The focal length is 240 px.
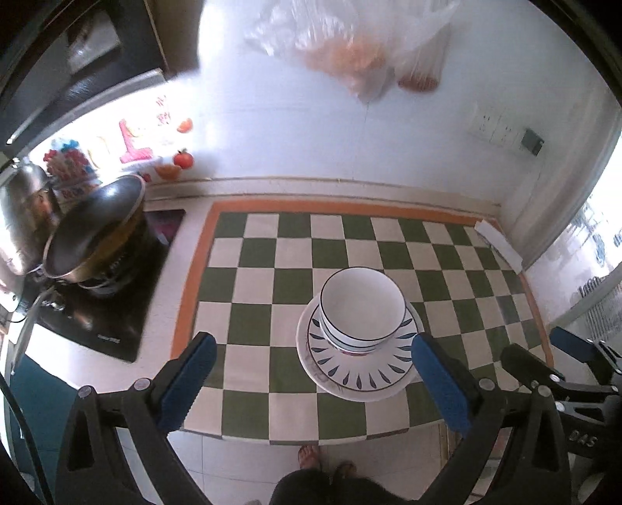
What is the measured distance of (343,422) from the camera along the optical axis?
0.31 meters

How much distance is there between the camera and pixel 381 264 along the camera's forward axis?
490 mm

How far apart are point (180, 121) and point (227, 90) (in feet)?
0.49

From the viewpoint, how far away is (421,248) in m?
0.52

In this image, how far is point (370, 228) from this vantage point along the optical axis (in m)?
0.55

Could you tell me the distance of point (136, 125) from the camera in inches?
16.64

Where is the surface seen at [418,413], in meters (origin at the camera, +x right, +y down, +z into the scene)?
(0.179, 0.256, 0.317)

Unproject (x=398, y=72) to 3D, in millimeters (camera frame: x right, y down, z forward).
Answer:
(149, -332, 298)

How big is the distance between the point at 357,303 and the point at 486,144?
0.57 metres

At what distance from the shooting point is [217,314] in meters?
0.40

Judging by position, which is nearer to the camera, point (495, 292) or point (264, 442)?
point (264, 442)

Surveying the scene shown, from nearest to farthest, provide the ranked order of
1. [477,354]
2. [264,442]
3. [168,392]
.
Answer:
[168,392]
[264,442]
[477,354]

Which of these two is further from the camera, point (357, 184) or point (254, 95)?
point (357, 184)

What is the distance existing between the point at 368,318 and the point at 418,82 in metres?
0.44

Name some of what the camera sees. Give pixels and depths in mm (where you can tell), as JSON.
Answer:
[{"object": "steel pot", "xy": [19, 217]}, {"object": "wok", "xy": [93, 229]}, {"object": "black stove", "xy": [105, 310]}, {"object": "white box", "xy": [501, 241], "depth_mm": 549}]

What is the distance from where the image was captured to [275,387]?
34.0cm

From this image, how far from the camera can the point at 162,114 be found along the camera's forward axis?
0.42 m

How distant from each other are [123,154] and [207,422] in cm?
72.5
